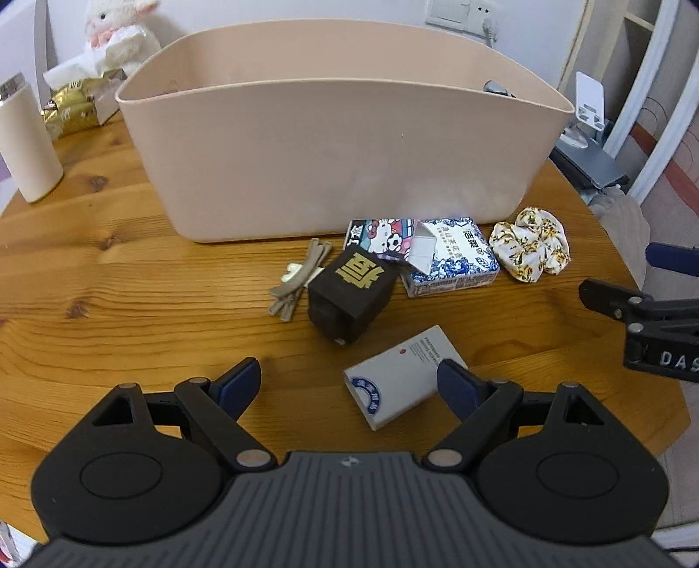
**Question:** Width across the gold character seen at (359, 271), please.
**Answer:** 19 mm

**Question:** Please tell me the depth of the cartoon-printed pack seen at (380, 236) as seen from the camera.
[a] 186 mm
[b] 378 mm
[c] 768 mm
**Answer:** a

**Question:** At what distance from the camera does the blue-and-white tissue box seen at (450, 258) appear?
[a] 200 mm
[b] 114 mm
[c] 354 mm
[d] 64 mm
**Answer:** a

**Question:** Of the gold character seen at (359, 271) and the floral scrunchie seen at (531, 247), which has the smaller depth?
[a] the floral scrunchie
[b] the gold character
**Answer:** b

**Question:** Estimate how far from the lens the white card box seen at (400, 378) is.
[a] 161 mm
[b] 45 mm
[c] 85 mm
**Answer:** a

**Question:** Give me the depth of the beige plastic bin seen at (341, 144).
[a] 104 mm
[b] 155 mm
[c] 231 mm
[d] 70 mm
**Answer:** b

